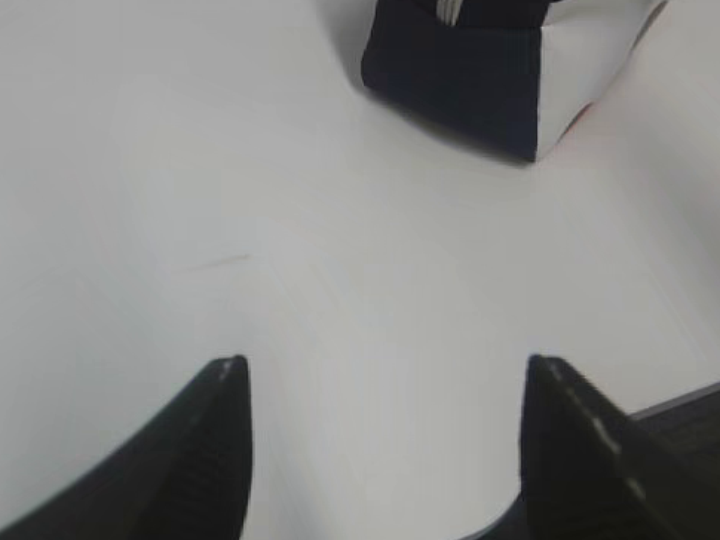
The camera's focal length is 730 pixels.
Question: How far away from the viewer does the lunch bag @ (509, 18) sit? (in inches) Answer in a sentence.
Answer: The depth is 15.0 inches.

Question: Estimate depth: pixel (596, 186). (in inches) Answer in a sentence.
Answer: The camera is 19.4 inches from pixel (596, 186).

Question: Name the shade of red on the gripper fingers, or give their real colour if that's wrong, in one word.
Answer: Black

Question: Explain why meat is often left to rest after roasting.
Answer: Resting lets the juices settle back through the meat, so fewer run out when it's carved.

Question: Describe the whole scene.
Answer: A pale, mostly bare surface fills most of the view. A dark navy and light-coloured fabric item, which looks like a bag, is partly cut off at the top. Two gripper fingers reach in from the bottom edge.

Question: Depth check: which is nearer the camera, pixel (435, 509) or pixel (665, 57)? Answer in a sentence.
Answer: Pixel (435, 509) is nearer.

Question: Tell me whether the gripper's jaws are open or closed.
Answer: The gripper's jaws are open, with a wide gap between them.

